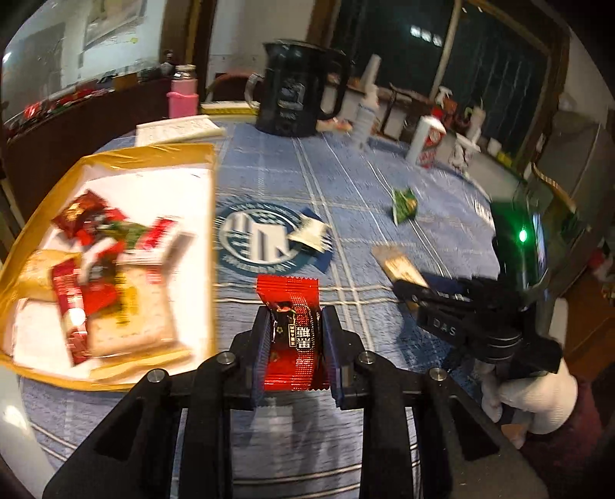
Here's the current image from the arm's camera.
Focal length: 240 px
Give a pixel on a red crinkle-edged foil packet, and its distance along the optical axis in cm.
<291, 326>, 11.6 centimeters
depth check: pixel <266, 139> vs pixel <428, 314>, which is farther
That's pixel <266, 139>.
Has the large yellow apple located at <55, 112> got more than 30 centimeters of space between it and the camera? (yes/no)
I don't see any large yellow apple in this image.
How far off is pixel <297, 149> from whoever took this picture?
It's about 45.1 centimeters away.
